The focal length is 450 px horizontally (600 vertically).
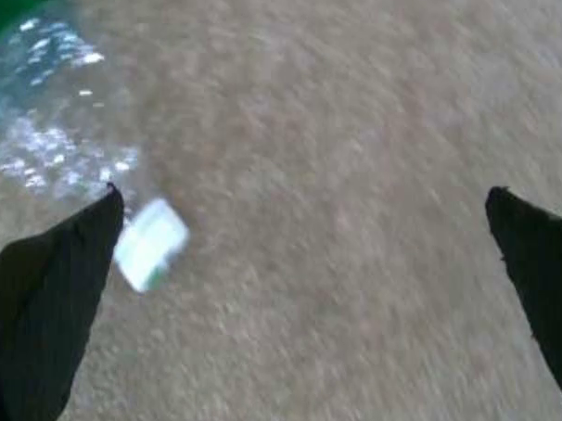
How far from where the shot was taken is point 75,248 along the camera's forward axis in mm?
99

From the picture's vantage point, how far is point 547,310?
0.10 m

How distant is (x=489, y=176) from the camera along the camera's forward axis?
215mm

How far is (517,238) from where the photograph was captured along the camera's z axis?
111 mm

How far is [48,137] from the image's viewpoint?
0.21 m

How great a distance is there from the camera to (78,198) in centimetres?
21.3
